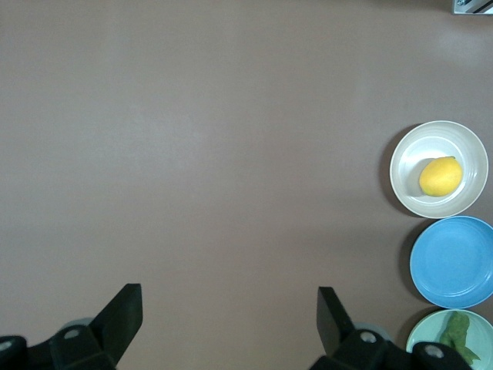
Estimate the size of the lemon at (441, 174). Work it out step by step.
Real size ≈ 7.5 cm
Opposite edges: (441, 157), (441, 196)
Apparent size = 196 − 157 = 39 px
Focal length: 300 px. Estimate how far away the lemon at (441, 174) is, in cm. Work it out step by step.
Distance = focal length × real size / apparent size = 300 × 7.5 / 39 = 57.7 cm
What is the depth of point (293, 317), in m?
0.644
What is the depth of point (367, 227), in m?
0.629
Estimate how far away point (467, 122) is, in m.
0.612
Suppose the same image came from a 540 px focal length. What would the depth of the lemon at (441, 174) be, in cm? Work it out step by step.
Distance = focal length × real size / apparent size = 540 × 7.5 / 39 = 103.8 cm
